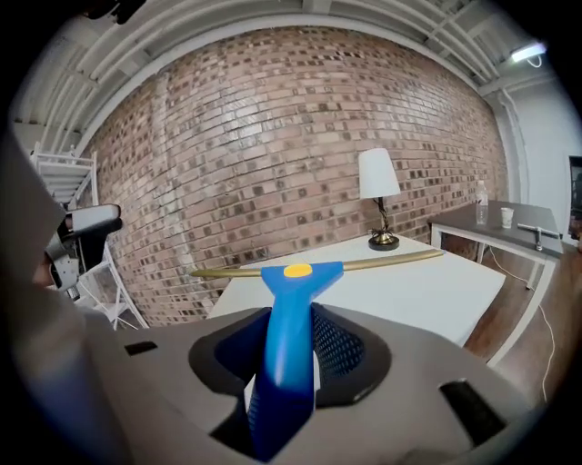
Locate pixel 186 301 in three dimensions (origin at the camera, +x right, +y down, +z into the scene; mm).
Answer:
(-711, 454, 737)

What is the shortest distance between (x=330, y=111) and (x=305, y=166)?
0.36 m

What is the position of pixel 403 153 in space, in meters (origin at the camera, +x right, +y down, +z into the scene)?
(0.685, -0.495, 0.639)

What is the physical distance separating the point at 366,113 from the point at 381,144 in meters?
0.20

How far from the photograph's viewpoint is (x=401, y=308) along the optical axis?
0.23 meters

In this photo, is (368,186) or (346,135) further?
(346,135)

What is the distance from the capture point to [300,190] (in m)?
0.65

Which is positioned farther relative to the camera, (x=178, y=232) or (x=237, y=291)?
(x=178, y=232)

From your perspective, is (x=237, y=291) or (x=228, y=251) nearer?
(x=237, y=291)

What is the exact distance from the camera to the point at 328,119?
0.58 m

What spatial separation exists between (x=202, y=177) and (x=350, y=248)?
0.81 meters

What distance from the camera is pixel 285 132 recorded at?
587 mm

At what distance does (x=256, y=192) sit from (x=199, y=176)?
0.32m

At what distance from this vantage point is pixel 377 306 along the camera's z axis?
0.863 ft

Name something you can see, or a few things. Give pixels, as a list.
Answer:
- long brass-coloured blade [381,262]
- blue handle [289,339]
- tabletop [427,295]

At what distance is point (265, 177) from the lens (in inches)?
24.64

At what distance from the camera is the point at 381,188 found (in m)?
0.42

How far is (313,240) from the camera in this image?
70.3 cm
